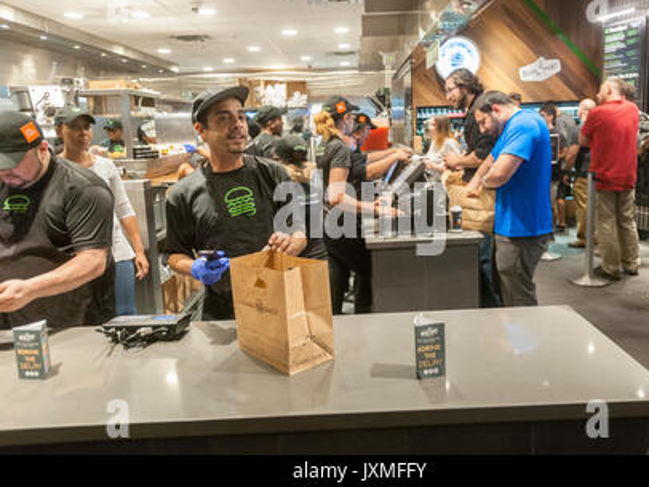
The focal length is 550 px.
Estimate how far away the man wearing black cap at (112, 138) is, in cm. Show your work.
Endpoints: (113, 119), (113, 152)
Physical size ≈ 31.9 cm
Size in pixels = 152 - 119 = 33 px
Depth = focal length * physical size / size in pixels = 550 * 31.9 / 33 = 531.7 cm
